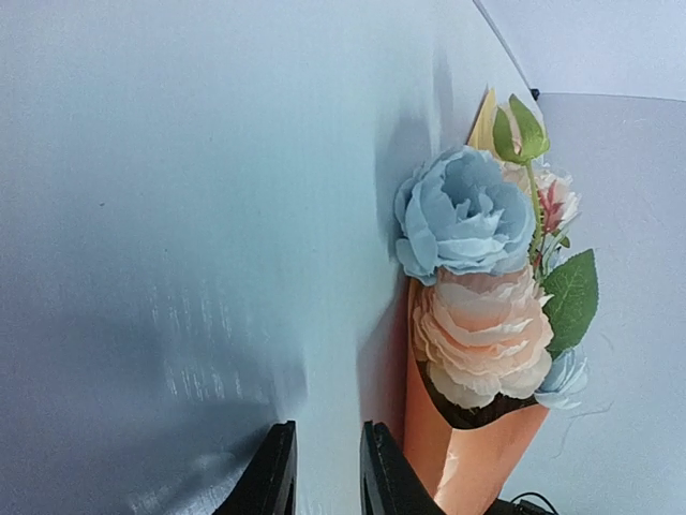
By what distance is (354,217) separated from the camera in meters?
0.115

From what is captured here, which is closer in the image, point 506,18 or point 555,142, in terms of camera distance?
point 506,18

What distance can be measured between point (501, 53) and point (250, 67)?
300 mm

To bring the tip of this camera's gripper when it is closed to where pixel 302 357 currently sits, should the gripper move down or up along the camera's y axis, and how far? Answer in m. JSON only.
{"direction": "up", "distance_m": 0.021}

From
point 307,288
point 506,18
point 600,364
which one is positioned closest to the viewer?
point 307,288

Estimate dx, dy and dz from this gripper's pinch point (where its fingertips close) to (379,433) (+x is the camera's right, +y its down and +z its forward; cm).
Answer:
(1.1, -0.6, -1.1)

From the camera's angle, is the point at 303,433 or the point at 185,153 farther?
the point at 303,433

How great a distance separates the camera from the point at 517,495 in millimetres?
700

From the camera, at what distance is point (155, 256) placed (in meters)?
0.064

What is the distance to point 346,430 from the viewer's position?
125 millimetres

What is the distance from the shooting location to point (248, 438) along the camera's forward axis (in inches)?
3.40

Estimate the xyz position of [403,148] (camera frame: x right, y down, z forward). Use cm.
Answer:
(2.7, -4.0, 13.6)

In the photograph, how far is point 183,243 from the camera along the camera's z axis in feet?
0.225

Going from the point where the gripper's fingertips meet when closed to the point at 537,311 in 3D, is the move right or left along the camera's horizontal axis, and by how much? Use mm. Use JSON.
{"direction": "right", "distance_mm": 79}

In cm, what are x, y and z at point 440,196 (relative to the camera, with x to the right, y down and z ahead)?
(3.5, -1.8, 11.7)

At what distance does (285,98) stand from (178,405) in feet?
0.250

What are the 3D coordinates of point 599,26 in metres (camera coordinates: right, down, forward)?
(0.291, -0.245, 0.272)

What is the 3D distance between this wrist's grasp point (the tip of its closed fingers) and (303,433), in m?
0.016

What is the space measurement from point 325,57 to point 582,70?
54.3 cm

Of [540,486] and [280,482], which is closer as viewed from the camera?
[280,482]

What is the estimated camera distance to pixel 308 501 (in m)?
0.111

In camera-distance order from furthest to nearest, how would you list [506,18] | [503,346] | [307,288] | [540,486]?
[540,486] → [506,18] → [503,346] → [307,288]

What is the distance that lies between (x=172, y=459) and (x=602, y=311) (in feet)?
2.435

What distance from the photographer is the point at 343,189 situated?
10.9 cm

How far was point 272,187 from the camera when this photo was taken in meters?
0.086

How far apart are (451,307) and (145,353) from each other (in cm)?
10.3
